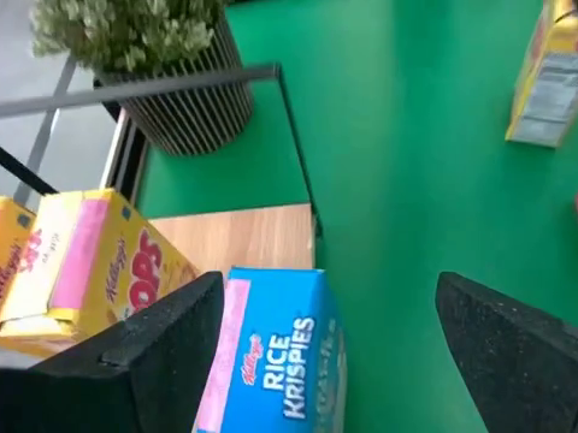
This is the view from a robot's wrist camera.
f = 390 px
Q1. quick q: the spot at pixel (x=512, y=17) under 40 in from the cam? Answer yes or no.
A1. Yes

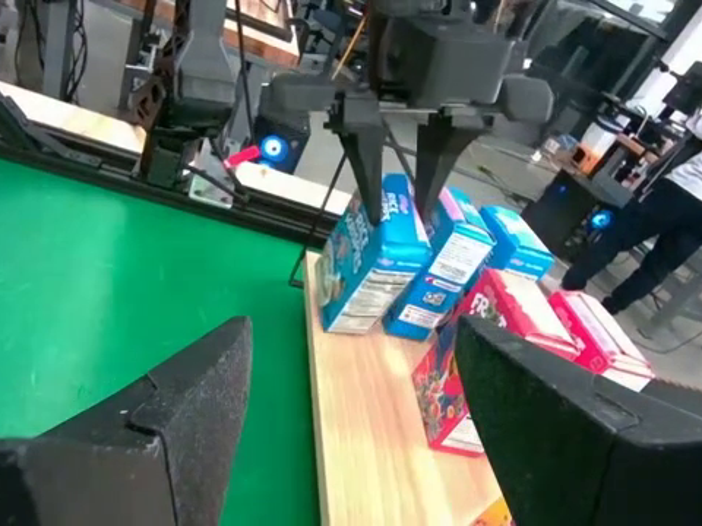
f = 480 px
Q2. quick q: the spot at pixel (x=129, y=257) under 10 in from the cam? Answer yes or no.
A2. No

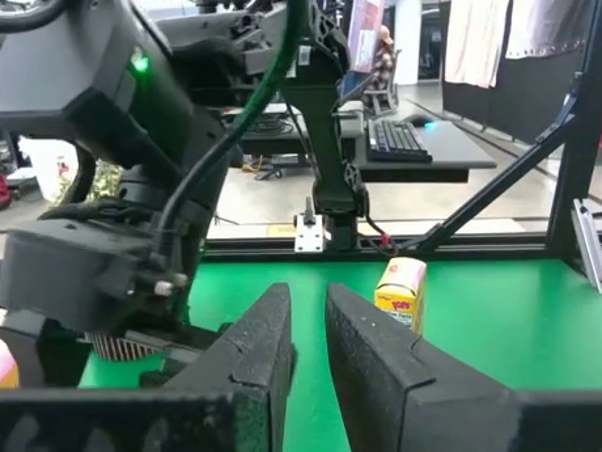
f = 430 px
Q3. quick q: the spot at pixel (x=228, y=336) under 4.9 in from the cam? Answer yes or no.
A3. Yes

